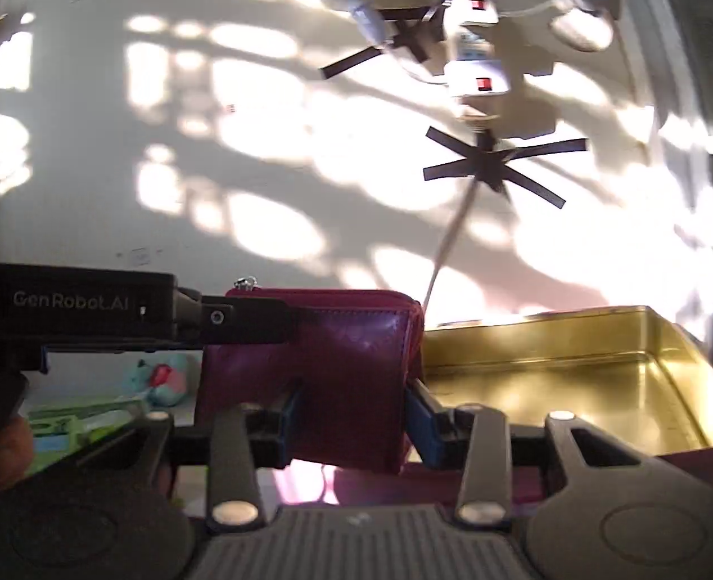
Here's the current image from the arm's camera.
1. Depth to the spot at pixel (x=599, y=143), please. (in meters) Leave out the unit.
0.468
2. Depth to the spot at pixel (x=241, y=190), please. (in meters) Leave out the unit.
0.525
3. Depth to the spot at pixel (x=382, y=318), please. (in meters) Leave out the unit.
0.139
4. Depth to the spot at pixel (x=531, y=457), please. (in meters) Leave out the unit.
0.086
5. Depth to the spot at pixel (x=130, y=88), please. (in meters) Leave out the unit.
0.507
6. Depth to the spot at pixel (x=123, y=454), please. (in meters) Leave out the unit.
0.074
